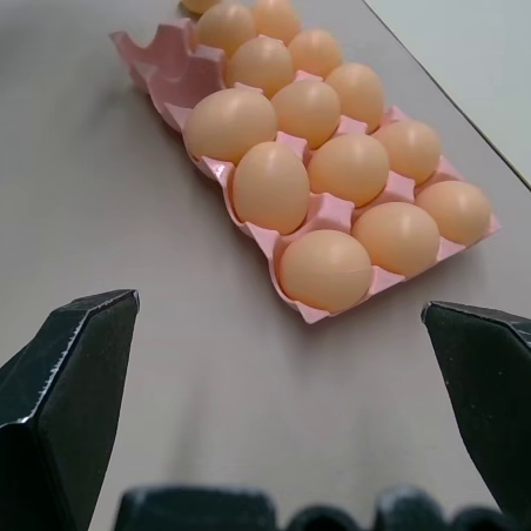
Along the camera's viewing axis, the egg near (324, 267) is 20.3 centimeters out.
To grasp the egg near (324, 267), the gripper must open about 4.2 centimeters.
